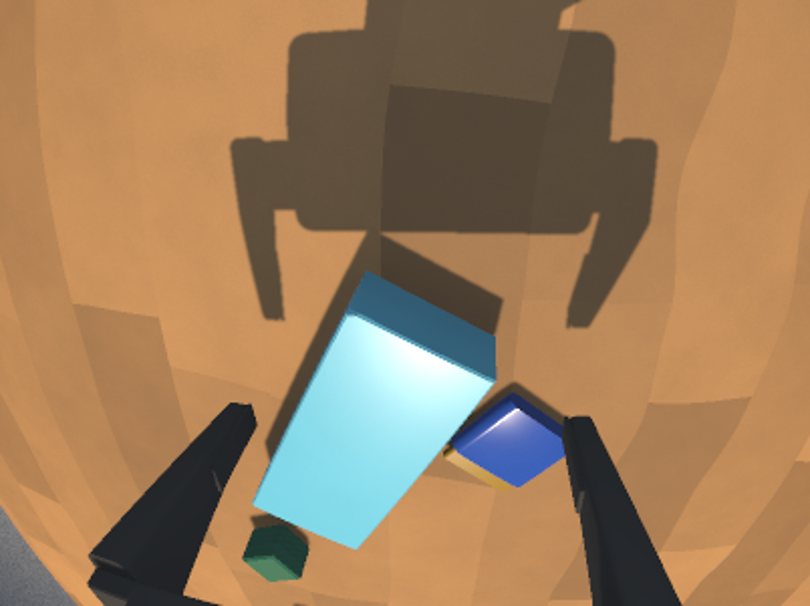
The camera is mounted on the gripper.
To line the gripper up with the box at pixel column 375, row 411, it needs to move 1 centimetre to the left.
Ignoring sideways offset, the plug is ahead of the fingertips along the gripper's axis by 3 centimetres.
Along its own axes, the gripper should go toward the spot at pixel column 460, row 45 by 2 centimetres to the right and 11 centimetres up.
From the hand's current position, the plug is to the right.
